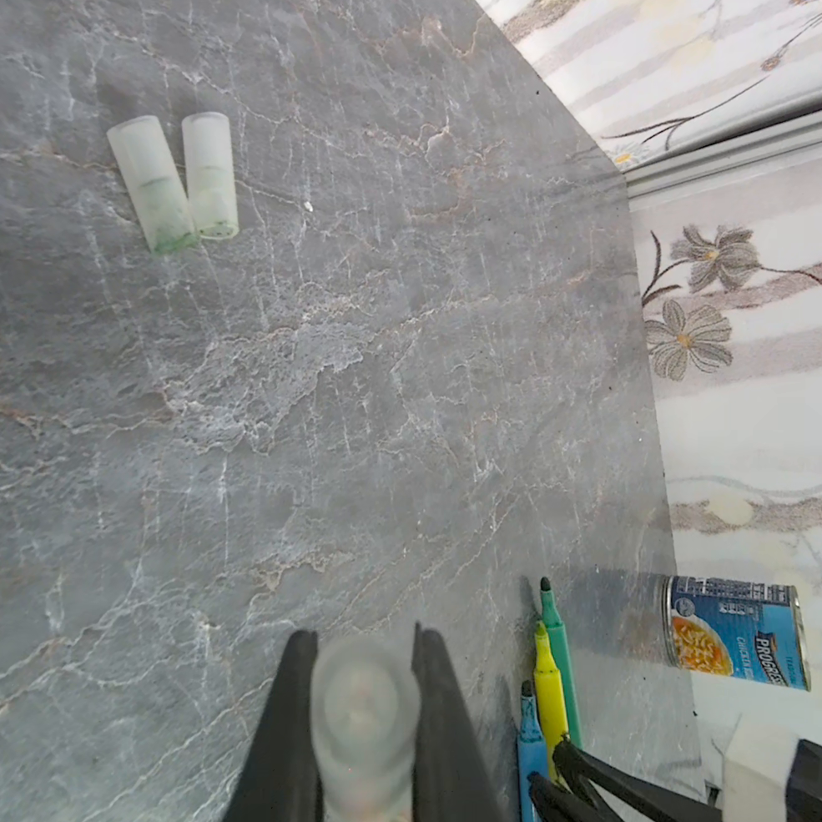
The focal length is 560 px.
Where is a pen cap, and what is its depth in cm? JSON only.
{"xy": [364, 685], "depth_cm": 7.8}
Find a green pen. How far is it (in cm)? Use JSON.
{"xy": [547, 598], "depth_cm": 34.0}
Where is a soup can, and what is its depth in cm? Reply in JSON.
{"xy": [731, 622], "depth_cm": 53.2}
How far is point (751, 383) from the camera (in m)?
0.693
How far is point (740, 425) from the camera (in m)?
0.697
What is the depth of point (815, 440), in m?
0.651
